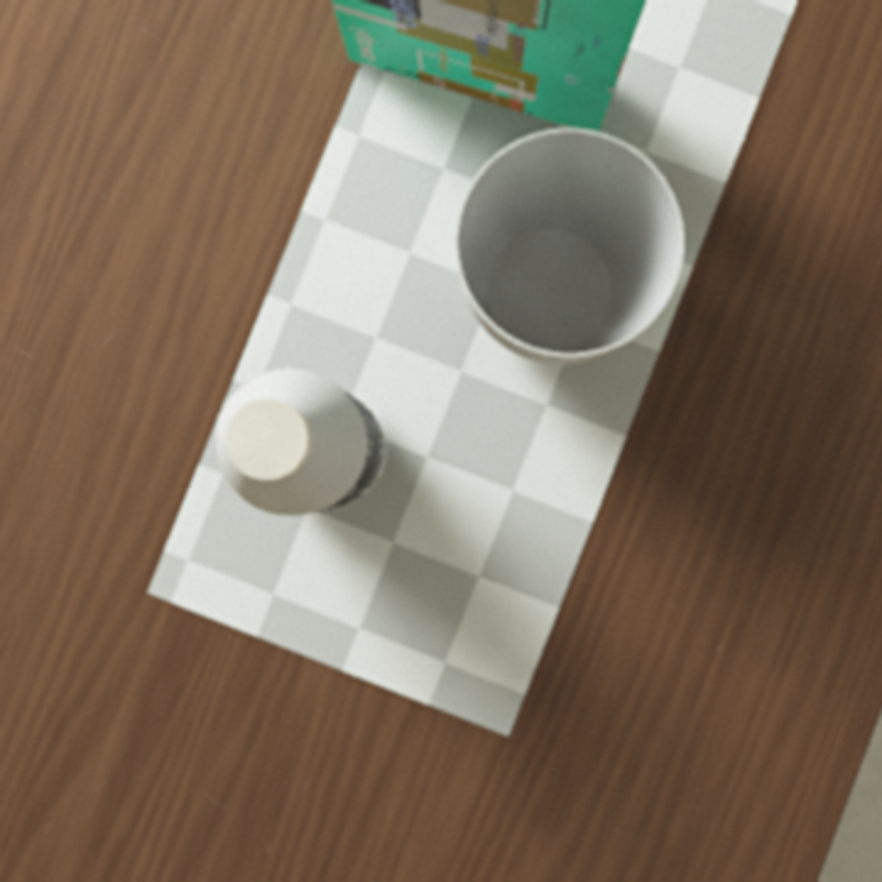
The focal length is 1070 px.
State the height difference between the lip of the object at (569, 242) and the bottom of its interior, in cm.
11.9
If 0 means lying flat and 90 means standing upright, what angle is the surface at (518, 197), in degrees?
82
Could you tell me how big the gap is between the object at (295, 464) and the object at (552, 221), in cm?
6.5
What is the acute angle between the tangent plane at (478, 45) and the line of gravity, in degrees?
0
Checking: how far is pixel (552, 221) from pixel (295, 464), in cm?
22.7
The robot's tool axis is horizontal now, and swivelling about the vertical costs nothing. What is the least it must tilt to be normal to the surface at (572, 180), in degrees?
6
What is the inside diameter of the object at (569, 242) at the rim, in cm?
9.2
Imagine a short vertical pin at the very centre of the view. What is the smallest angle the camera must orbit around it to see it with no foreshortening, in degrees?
88
